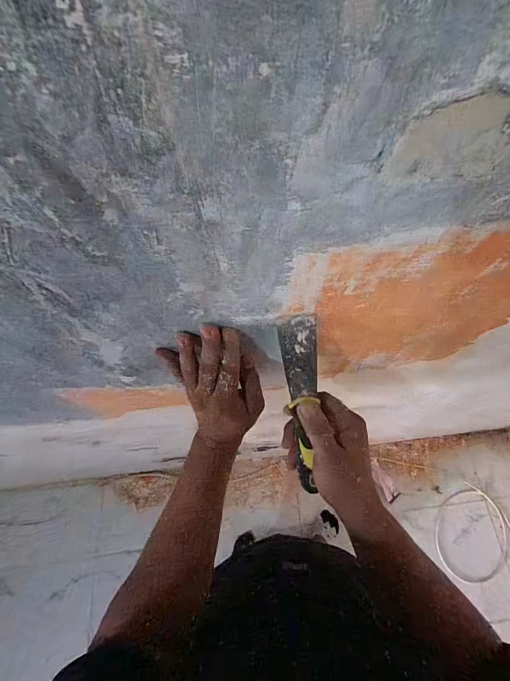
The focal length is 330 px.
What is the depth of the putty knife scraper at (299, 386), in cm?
32.8
